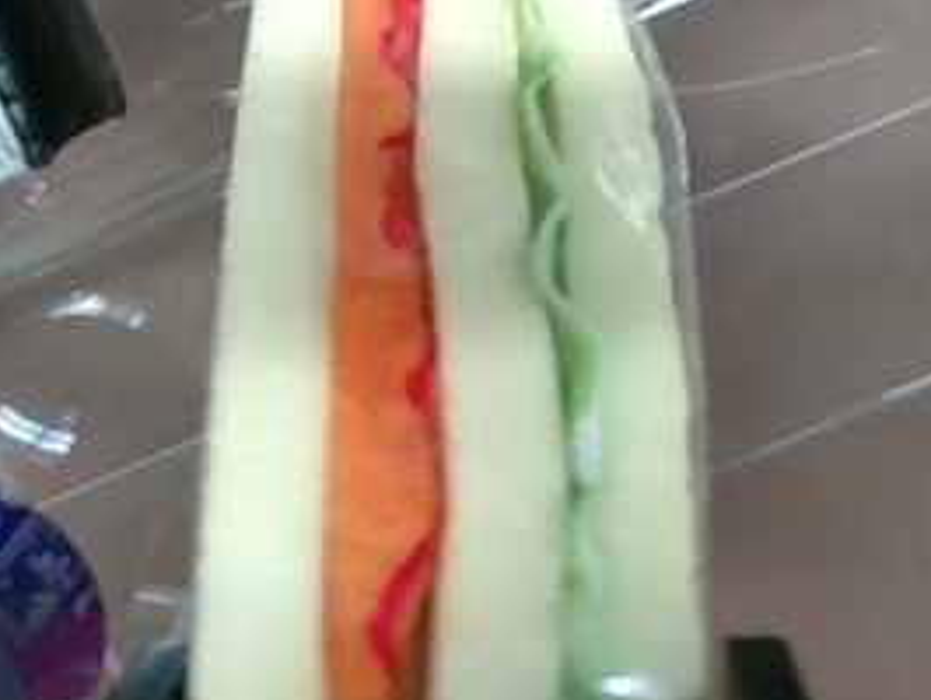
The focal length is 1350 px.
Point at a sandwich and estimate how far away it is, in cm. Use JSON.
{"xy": [449, 544], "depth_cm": 13.4}
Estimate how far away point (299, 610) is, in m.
0.131
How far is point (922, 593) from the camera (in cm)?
38.6
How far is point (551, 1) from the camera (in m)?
0.165
